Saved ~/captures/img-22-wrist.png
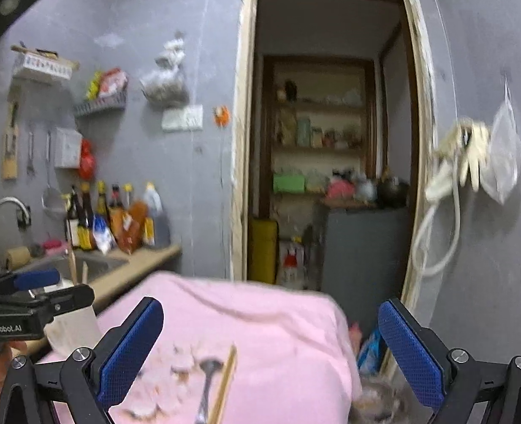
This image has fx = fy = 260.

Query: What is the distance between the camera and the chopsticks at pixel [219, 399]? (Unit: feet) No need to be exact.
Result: 1 foot.
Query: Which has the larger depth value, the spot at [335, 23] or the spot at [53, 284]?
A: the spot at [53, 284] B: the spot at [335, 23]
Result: B
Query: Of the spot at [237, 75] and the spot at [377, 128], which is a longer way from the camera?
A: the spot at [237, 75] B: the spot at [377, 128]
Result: B
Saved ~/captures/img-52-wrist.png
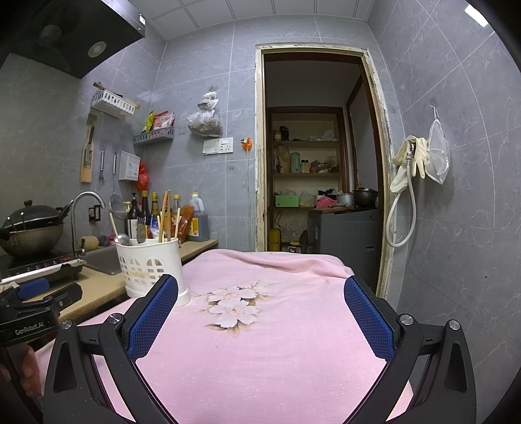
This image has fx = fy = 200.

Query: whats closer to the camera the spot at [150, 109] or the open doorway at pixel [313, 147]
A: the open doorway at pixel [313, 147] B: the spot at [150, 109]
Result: B
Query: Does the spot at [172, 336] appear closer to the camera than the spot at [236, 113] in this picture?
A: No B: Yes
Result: B
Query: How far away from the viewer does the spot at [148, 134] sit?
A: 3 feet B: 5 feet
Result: A
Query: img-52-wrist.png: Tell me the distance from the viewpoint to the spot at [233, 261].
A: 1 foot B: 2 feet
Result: B
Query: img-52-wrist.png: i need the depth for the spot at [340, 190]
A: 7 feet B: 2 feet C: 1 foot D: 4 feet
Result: A
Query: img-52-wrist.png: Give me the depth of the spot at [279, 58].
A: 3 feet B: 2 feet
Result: A
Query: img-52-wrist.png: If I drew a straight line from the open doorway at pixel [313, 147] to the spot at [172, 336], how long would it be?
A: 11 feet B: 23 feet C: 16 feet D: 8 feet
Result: D
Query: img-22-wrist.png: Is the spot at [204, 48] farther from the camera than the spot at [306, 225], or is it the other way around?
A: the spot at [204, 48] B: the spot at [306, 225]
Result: B
